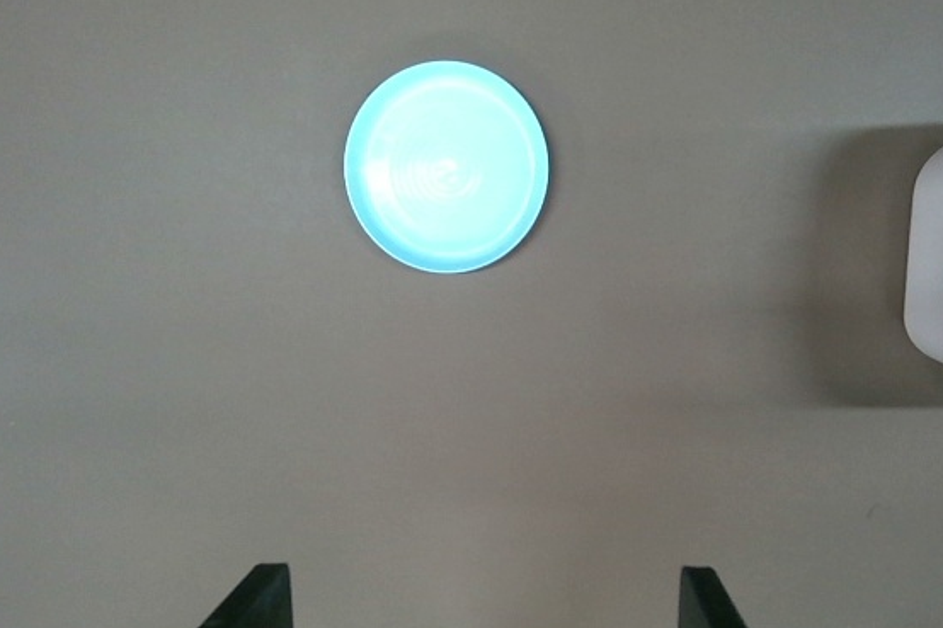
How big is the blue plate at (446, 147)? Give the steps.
Physical size ≈ 18.3 cm
Opposite edges: (445, 62), (445, 271)
Size in pixels = 271 - 62 = 209 px
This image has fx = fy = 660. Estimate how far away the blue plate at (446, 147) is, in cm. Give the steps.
Depth = focal length * physical size / size in pixels = 660 * 18.3 / 209 = 57.8 cm
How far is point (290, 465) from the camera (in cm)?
67.1
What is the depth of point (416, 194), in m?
0.607
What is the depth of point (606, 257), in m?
0.615
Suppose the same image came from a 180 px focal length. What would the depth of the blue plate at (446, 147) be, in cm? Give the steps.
Depth = focal length * physical size / size in pixels = 180 * 18.3 / 209 = 15.8 cm
